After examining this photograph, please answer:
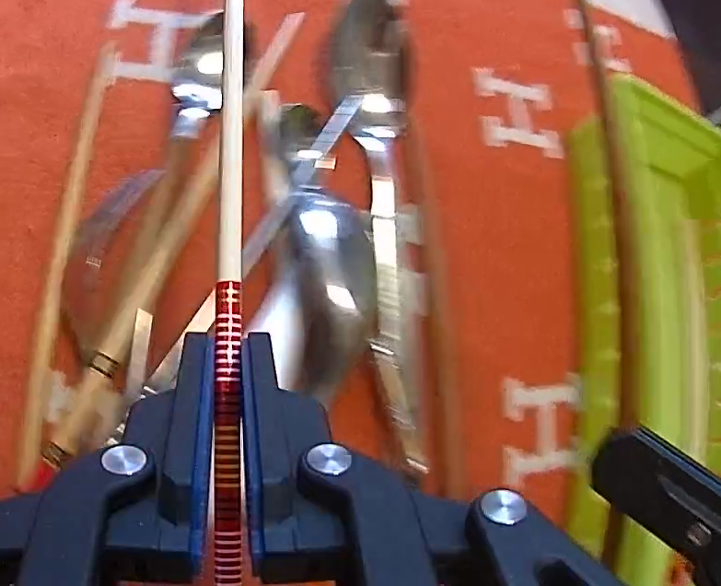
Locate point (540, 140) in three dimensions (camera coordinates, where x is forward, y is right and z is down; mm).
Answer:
(269, 93, -72)

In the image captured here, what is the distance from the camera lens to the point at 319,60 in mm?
223

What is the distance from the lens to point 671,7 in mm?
681

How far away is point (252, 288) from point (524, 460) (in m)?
0.13

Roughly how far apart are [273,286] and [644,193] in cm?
16.4

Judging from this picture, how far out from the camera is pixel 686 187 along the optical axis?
31.5 cm

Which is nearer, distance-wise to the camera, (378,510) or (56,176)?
(378,510)

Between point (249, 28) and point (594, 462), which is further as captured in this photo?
point (249, 28)

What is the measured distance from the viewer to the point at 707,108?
66.1 cm

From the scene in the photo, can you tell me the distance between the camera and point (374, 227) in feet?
0.70

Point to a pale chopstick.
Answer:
(234, 95)

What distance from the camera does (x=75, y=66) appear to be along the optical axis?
0.582ft

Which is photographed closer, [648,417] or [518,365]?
[648,417]

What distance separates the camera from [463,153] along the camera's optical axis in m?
0.24

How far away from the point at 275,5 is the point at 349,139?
6.9 cm

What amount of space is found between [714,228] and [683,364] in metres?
0.08

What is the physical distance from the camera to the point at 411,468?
19.8cm

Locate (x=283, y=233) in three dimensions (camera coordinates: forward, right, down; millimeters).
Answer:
(192, -26, -20)
